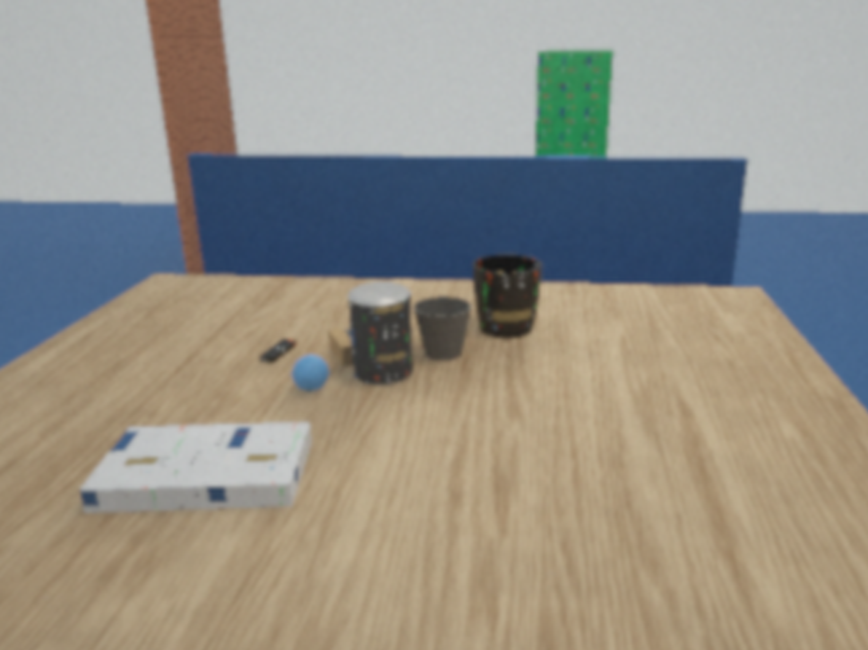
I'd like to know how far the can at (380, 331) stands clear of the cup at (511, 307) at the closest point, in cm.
13 centimetres

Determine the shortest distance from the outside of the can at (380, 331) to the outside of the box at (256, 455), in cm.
13 centimetres

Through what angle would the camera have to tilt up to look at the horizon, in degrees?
22°

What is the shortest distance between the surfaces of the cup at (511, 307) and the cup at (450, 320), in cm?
4 centimetres

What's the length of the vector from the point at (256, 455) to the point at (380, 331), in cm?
22 centimetres

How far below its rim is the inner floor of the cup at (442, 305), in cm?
6 centimetres

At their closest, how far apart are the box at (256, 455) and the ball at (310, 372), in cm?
10 centimetres

